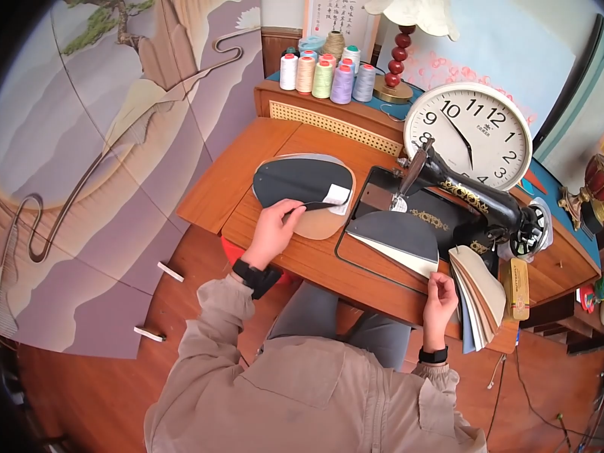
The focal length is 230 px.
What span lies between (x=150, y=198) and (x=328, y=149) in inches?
32.84

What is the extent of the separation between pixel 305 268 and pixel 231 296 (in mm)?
161

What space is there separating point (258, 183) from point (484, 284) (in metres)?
0.557

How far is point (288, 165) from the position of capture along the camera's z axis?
1.744ft

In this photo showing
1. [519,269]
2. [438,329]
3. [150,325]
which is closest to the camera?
[438,329]

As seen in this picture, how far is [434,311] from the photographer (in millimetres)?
355

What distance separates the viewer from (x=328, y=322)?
0.651 metres

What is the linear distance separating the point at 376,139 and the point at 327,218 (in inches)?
11.61

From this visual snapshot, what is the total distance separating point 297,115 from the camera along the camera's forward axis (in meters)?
0.657

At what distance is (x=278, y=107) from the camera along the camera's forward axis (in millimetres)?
662

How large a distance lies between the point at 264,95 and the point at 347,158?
0.341 metres

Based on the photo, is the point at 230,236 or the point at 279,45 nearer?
the point at 230,236

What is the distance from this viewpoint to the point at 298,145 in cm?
60.7

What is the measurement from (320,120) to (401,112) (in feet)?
0.776

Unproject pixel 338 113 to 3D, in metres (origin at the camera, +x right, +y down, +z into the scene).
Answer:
(0.096, -0.315, 0.585)

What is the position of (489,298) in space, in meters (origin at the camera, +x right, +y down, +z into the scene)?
(0.401, 0.155, 0.363)

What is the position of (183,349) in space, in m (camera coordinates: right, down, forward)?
(-0.194, 0.191, 0.298)

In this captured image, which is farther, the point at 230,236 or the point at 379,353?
the point at 379,353

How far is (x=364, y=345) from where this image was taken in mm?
573

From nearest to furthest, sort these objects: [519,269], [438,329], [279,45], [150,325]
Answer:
[438,329] < [519,269] < [279,45] < [150,325]

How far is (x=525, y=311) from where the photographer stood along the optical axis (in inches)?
13.14

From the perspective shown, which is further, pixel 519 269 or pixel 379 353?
pixel 379 353

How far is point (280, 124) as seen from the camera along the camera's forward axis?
0.674 metres
